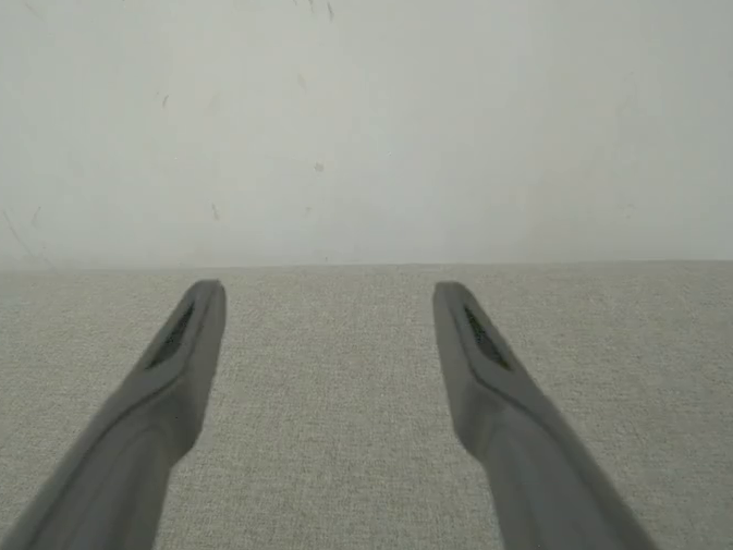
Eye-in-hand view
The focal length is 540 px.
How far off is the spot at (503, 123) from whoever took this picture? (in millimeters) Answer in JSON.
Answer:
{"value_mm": 510}
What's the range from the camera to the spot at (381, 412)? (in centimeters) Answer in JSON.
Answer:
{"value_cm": 28.7}
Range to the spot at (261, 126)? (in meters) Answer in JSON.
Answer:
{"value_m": 0.531}
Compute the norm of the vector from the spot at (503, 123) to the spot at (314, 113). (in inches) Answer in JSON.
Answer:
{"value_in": 7.2}
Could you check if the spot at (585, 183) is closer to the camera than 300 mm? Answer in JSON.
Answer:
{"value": false}
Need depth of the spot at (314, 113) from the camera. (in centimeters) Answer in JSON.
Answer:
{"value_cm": 51.9}
